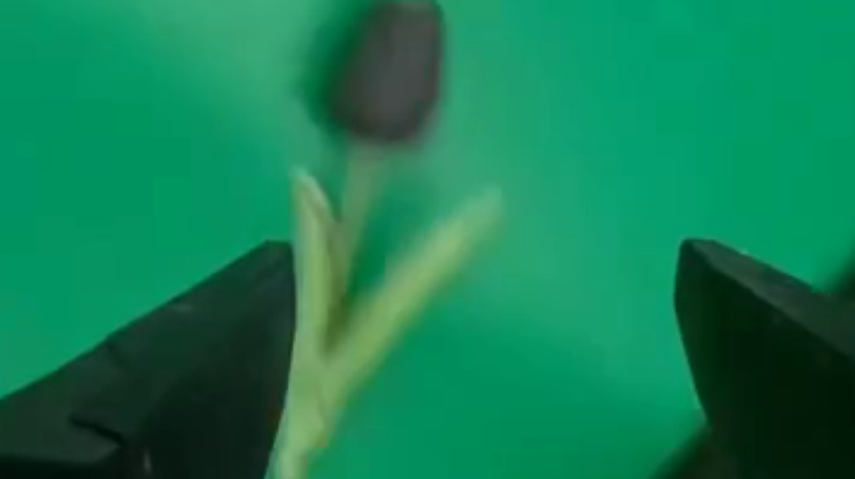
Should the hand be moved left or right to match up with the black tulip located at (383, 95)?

left

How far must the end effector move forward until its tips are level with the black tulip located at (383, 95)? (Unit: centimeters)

~13 cm

